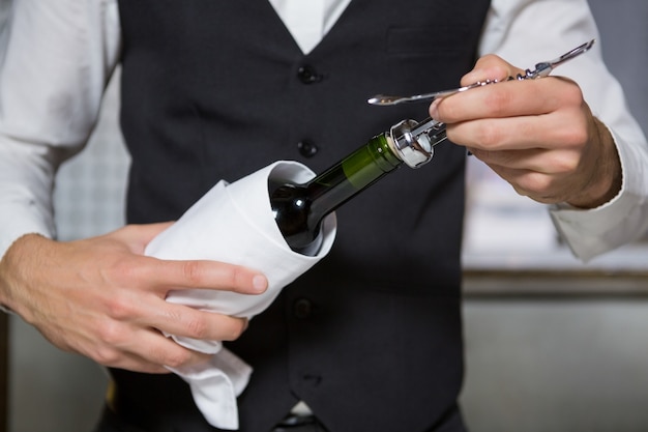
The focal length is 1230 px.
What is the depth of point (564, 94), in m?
1.048
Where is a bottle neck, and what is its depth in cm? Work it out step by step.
Pixel: (351, 176)
Opposite edges: (308, 214), (391, 145)
Apparent size = sqrt((391 - 308)**2 + (214 - 145)**2) = 108 px
True size ~ 10.0 cm
Distance from the camera = focal length * true size / apparent size = 1230 * 10.0 / 108 = 113.9 cm
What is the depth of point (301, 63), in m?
1.323
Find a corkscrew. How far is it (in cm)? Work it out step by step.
Pixel: (432, 128)
Opposite edges: (392, 139), (593, 39)
Apparent size = sqrt((593 - 392)**2 + (139 - 39)**2) = 225 px
True size ~ 19.6 cm
Distance from the camera = focal length * true size / apparent size = 1230 * 19.6 / 225 = 107.1 cm
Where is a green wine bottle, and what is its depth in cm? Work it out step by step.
Pixel: (348, 181)
Opposite edges: (280, 227), (441, 123)
Apparent size = sqrt((441 - 280)**2 + (227 - 123)**2) = 192 px
True size ~ 18.0 cm
Distance from the camera = focal length * true size / apparent size = 1230 * 18.0 / 192 = 115.3 cm
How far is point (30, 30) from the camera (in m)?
1.404
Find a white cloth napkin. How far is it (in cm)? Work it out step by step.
Pixel: (241, 245)
Opposite edges: (206, 419), (256, 172)
Apparent size = sqrt((256 - 206)**2 + (419 - 172)**2) = 252 px
True size ~ 23.7 cm
Distance from the camera = focal length * true size / apparent size = 1230 * 23.7 / 252 = 115.7 cm
